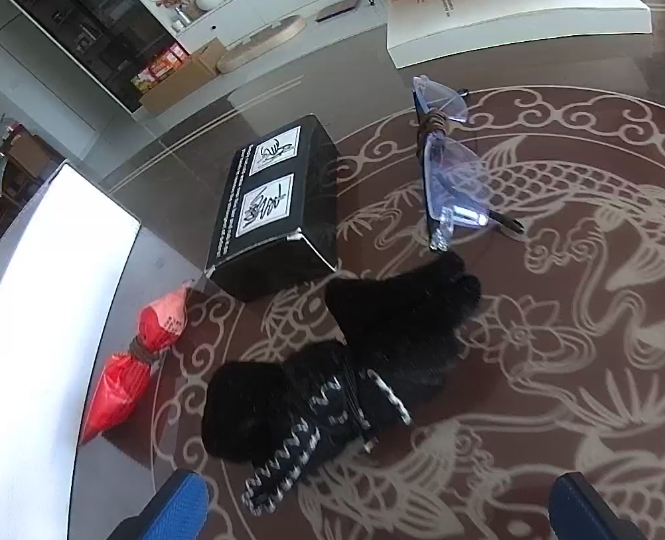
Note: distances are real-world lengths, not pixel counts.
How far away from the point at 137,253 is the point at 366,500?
0.295 metres

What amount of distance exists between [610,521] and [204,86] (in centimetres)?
299.0

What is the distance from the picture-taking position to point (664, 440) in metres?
0.091

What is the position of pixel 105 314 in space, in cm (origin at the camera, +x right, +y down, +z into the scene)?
(-19.1, 2.7, 30.5)

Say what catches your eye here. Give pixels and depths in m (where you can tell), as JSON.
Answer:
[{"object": "white book", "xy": [515, 14]}, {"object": "black box", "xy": [276, 213], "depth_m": 0.190}]

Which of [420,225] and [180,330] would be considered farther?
[180,330]

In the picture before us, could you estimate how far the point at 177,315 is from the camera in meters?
0.221

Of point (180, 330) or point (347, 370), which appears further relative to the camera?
point (180, 330)

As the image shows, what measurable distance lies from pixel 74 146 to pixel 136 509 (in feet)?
15.372

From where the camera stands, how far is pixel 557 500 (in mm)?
85

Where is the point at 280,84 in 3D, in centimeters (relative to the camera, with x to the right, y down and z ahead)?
(-5.5, -19.0, 38.3)

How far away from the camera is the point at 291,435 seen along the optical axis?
123 mm

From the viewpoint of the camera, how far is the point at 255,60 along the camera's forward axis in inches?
90.00

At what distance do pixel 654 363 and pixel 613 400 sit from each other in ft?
0.069

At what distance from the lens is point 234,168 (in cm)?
24.1

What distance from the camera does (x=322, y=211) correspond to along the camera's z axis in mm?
204

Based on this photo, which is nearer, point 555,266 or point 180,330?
point 555,266

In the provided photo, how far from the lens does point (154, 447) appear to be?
0.199 meters
